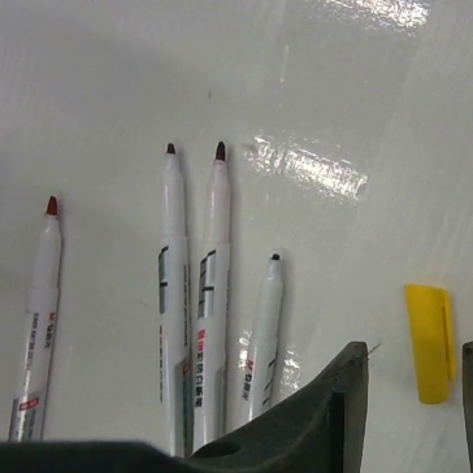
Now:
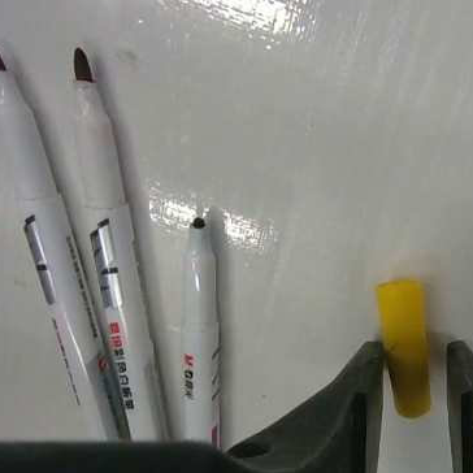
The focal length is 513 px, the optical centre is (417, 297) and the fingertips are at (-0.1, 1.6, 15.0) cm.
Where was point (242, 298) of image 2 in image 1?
[299, 319]
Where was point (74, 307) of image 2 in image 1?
[177, 318]
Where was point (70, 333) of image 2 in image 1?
[169, 339]
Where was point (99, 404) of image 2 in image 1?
[176, 402]
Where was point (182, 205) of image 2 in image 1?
[267, 246]
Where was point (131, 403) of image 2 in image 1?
[200, 401]
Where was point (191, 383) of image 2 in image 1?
[249, 386]
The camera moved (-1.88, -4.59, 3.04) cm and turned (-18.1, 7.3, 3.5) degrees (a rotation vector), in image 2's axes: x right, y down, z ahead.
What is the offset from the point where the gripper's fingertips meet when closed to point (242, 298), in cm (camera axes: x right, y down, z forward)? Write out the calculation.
Match in image 1: (299, 319)
Lens distortion: small
With the camera's turn undone = (299, 319) rotated by (18.1, -7.3, -3.5) degrees = (218, 161)
Shift in y = 161 - 298 = -137 px
Pixels from centre = 161 - 297 = -136 px
Depth = (focal length · move down - pixels from centre · move ahead) / shift = (513 · (-4.59) - (-136) · 3.04) / (-137) = (-2354.67 - (-413.44)) / (-137) = -1941.23 / (-137) = 14.2 cm
Right of the camera = (x - centre x) · depth / focal length = (242 - 417) · 14.2 / 513 = -4.8 cm
Down from the camera = (y - centre y) · depth / focal length = (298 - 297) · 14.2 / 513 = 0.0 cm
Offset = (right, down, depth) - fingertips = (-4.8, 0.0, 14.2) - (-0.1, 1.6, 15.0) = (-4.7, -1.6, -0.8) cm
Is that point where the fingertips would close? maybe
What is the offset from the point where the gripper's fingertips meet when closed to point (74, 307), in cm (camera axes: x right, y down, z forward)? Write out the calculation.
Match in image 1: (177, 318)
Lens distortion: small
With the camera's turn undone = (177, 318) rotated by (18.1, -7.3, -3.5) degrees = (78, 166)
Shift in y = 166 - 307 = -141 px
Pixels from centre = 166 - 297 = -131 px
Depth = (focal length · move down - pixels from centre · move ahead) / shift = (513 · (-4.59) - (-131) · 3.04) / (-141) = (-2354.67 - (-398.24)) / (-141) = -1956.43 / (-141) = 13.9 cm
Right of the camera ≈ -9.5 cm
Down from the camera ≈ 0.3 cm
Offset = (right, down, depth) - fingertips = (-9.5, 0.3, 13.9) - (-0.1, 1.6, 15.0) = (-9.4, -1.3, -1.1) cm
Is that point where the fingertips would close? no
